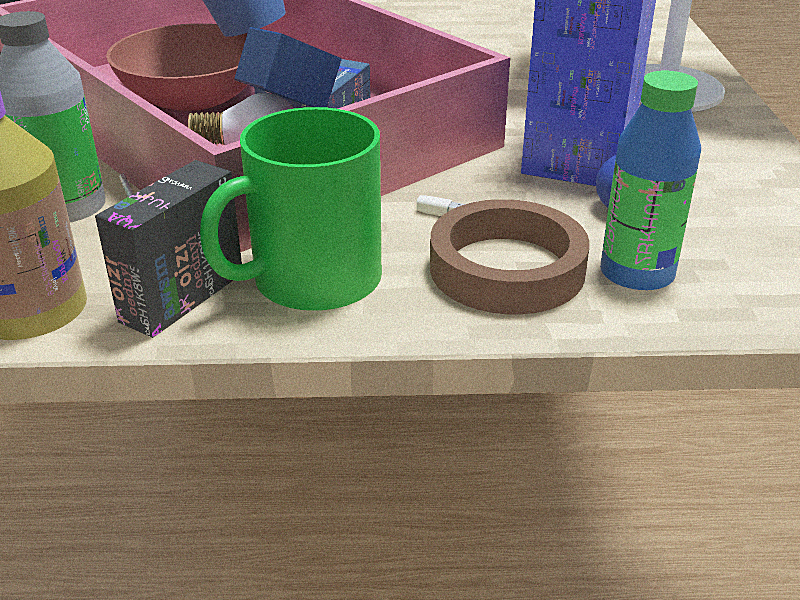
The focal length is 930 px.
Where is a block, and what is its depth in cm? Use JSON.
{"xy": [287, 67], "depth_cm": 66.5}
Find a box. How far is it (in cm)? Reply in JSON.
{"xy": [165, 248], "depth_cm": 52.7}
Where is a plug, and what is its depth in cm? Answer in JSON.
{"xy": [435, 205], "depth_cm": 65.3}
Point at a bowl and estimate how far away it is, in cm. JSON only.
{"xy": [179, 60], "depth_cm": 85.6}
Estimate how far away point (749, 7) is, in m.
3.46
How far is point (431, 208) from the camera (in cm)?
65.5
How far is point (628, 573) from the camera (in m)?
1.34
